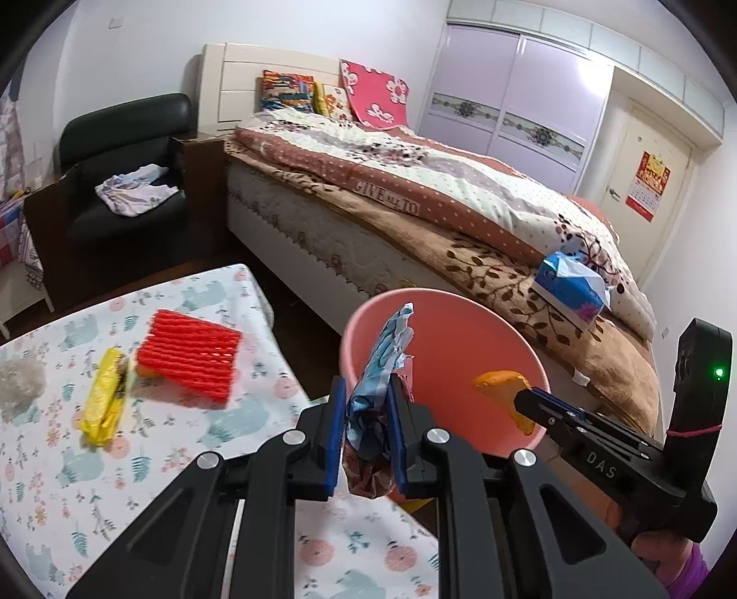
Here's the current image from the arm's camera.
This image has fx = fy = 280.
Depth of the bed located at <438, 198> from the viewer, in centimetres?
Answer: 54.0 cm
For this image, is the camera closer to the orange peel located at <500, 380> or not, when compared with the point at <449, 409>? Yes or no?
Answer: yes
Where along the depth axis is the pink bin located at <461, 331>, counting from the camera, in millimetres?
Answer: 354 mm
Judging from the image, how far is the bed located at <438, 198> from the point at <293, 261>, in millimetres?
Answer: 512 mm
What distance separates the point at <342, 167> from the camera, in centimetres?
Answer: 67.8 cm
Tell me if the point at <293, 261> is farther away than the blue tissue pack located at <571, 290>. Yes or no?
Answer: yes
